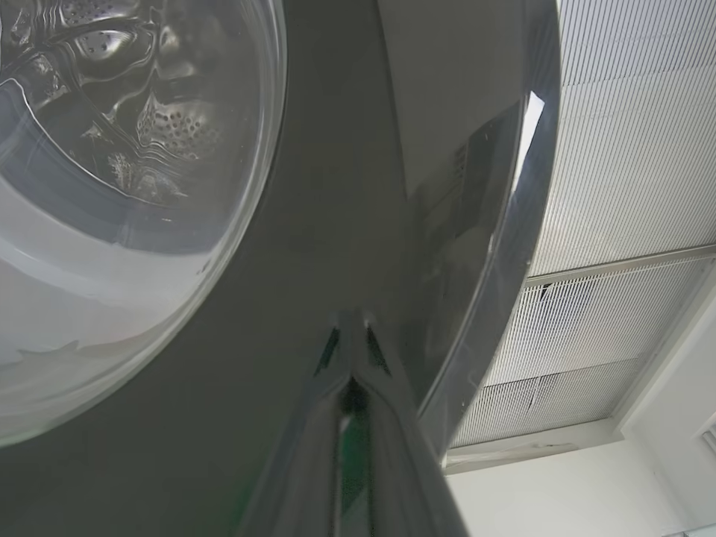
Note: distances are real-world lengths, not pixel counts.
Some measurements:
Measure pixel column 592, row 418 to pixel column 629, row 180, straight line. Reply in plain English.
Looks like 1.90 metres.
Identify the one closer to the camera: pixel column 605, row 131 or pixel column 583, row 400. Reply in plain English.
Pixel column 605, row 131 is closest.
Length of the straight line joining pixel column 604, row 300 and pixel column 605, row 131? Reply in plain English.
Estimated: 0.92 metres.
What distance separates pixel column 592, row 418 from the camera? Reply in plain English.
Its depth is about 2.57 metres.
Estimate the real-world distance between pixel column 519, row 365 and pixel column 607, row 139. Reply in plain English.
Close to 1.30 metres.
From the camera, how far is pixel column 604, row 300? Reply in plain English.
Its depth is about 1.84 metres.
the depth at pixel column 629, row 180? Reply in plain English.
It's roughly 1.42 metres from the lens.
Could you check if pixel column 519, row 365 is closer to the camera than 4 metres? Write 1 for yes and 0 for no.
1
